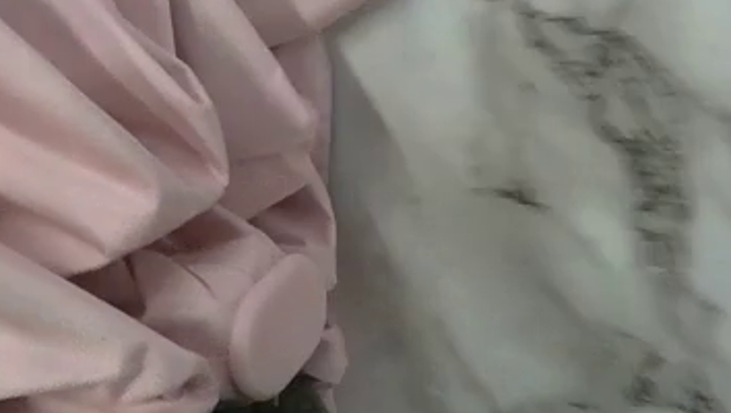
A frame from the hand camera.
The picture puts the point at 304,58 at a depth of 0.15 m.
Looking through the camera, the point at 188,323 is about 0.12 m away.
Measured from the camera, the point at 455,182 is 0.14 m away.
